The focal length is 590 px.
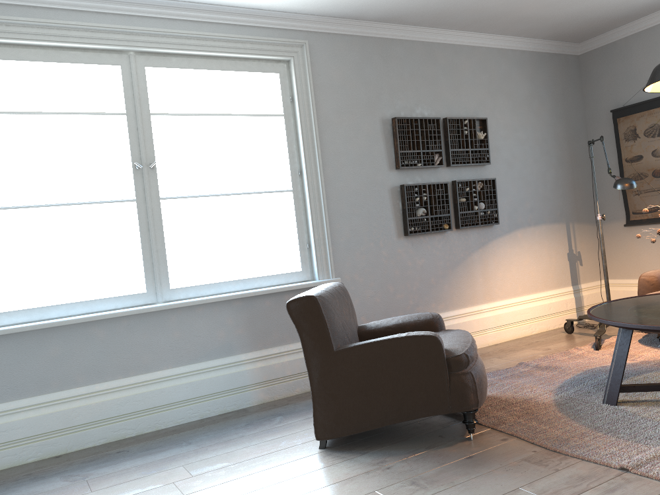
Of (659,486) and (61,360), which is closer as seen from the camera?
(659,486)

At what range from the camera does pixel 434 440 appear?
294 centimetres

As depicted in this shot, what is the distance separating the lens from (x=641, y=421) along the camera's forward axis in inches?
111

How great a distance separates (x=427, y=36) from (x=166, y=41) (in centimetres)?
223

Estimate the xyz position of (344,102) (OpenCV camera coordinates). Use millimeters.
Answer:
(113, -1127, 4533)

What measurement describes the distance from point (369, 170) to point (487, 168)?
1.27 m

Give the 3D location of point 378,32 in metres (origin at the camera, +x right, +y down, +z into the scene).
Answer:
(0.39, -1.73, 4.70)

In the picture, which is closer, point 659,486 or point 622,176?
point 659,486

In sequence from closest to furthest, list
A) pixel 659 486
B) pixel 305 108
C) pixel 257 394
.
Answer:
pixel 659 486 < pixel 257 394 < pixel 305 108

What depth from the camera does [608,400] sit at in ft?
10.3

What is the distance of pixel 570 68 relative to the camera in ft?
19.3

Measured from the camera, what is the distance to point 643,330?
9.12 feet

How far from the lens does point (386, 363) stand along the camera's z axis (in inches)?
113

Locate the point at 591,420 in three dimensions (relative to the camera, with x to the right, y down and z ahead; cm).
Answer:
(131, 87, 294)

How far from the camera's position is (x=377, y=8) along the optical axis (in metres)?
4.35

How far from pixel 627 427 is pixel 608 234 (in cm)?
353

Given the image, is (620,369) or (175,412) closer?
(620,369)

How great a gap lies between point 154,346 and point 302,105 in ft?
6.59

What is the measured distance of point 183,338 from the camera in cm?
383

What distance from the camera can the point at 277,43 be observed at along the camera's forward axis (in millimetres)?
4244

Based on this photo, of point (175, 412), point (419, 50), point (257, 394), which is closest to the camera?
point (175, 412)

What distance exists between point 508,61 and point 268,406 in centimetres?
380

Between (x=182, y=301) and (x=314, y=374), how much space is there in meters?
1.23
